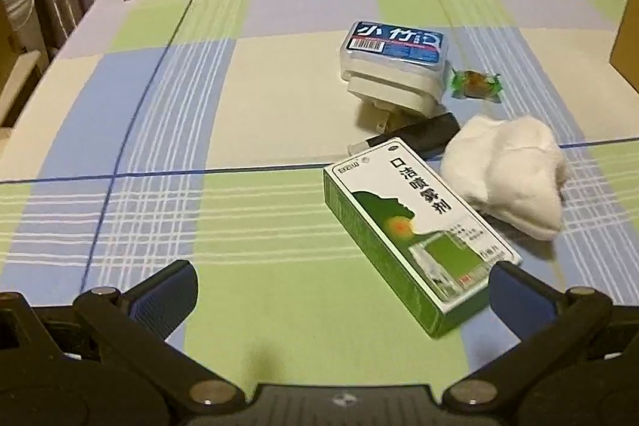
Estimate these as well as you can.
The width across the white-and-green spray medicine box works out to 2.4 inches.
